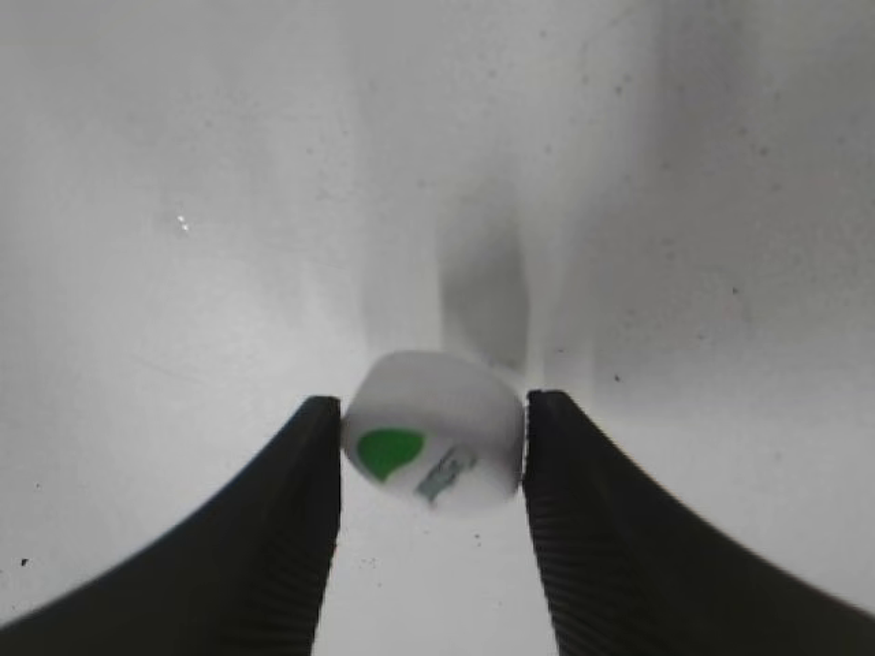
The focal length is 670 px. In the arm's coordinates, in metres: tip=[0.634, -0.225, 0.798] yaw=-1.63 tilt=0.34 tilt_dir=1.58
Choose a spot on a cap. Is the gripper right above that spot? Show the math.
Cap: at (435, 444)
Spot straight below the gripper: (434, 443)
Error right in the picture ~ 0.004 m
Error up in the picture ~ 0.010 m
Picture right, in the arm's axes = (cos(yaw), sin(yaw)) = (cos(-1.63), sin(-1.63)) = (-0.059, -0.998)
Picture up, in the arm's axes = (-sin(yaw), cos(yaw)) = (0.998, -0.059)
Move = error right * picture right + error up * picture up = 0.004 * (-0.059, -0.998) + 0.010 * (0.998, -0.059) = (0.010, -0.005) m
Goal = tip + move = (0.634, -0.225) + (0.010, -0.005) = (0.644, -0.230) m
Length of the move = sqrt(0.010**2 + (-0.005)**2) = 0.011 m
Lined up (within 0.02 m)? 0.011 < 0.02, so yes
